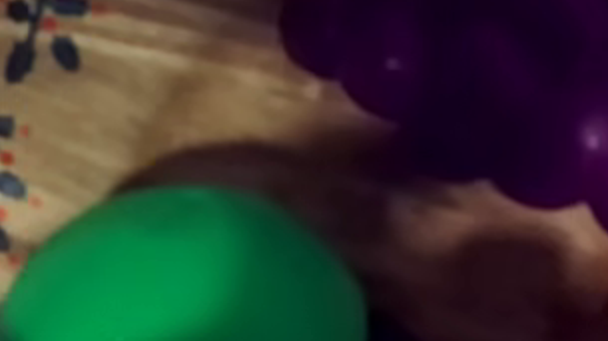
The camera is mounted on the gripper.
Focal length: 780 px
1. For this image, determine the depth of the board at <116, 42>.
Around 5.7 inches.
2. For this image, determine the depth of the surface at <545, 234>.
Around 5.9 inches.
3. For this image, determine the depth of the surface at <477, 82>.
Around 4.5 inches.
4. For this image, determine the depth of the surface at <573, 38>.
Around 4.2 inches.
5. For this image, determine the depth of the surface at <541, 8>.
Around 4.3 inches.
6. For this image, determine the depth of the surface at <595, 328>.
Around 6.0 inches.
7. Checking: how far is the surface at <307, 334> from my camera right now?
Around 4.3 inches.
